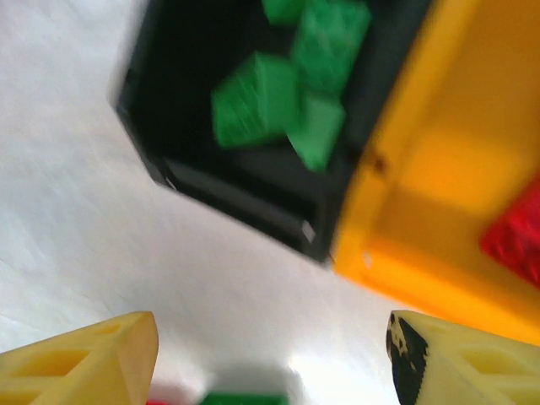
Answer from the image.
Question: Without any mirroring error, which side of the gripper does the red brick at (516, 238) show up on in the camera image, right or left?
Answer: right

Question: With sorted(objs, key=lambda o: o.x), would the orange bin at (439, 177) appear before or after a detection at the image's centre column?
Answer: after

